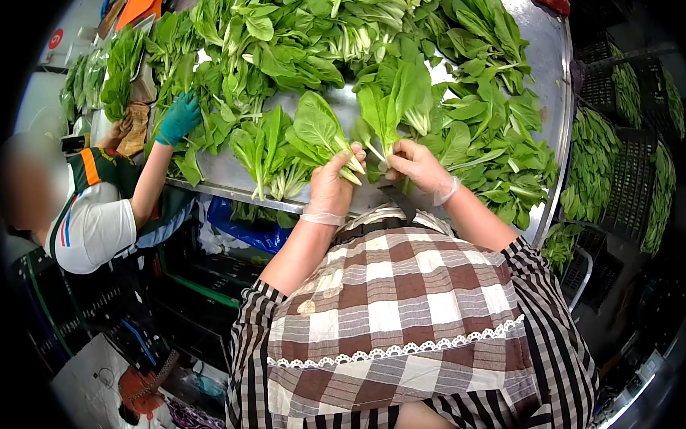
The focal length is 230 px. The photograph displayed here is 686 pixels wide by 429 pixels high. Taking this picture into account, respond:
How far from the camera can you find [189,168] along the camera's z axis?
1.757ft

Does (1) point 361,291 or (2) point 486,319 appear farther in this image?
(1) point 361,291

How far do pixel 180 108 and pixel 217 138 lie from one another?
0.129 m

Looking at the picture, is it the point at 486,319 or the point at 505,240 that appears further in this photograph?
the point at 505,240

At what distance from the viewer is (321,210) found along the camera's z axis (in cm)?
37.2

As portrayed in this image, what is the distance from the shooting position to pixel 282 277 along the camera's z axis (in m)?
0.341

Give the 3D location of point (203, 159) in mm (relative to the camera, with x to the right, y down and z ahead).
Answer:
(-384, -147, 543)

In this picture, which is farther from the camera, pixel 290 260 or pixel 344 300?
pixel 290 260

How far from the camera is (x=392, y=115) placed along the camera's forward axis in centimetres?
36.9

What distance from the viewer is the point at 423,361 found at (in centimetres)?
15.7

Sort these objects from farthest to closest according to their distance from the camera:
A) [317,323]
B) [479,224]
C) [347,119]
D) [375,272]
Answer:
[347,119]
[479,224]
[375,272]
[317,323]

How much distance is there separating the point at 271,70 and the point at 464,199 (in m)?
0.416

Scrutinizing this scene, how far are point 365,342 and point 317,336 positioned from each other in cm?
4.6

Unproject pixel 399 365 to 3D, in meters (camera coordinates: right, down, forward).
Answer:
(0.044, 0.125, 0.159)

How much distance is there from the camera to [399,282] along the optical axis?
22.6 cm

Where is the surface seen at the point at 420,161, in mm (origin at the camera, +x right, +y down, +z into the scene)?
(128, -89, 367)

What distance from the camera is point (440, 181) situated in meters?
0.350

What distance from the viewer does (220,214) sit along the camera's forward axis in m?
0.815

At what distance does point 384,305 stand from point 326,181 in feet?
0.720

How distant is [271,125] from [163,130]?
27.8 cm

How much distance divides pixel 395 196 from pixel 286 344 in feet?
0.982

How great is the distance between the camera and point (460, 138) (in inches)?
16.51

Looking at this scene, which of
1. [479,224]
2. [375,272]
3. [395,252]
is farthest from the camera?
[479,224]
